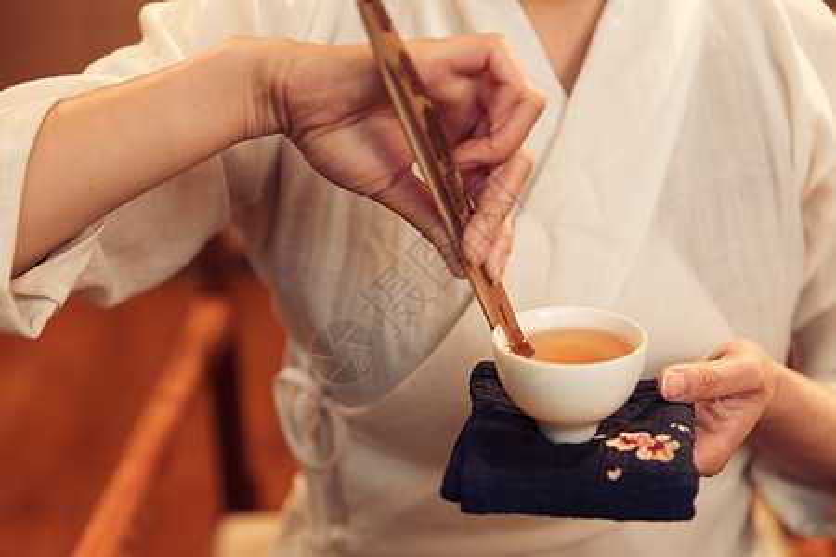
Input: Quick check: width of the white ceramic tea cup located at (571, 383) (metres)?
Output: 0.063 metres
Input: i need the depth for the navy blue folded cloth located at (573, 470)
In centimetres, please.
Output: Looks like 60.8 centimetres.
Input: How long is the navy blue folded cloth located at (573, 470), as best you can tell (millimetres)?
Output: 106 millimetres or so.
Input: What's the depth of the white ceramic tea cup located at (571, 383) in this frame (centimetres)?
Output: 59.9 centimetres or so.
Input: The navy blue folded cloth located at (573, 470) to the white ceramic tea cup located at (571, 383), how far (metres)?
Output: Approximately 0.039 metres.
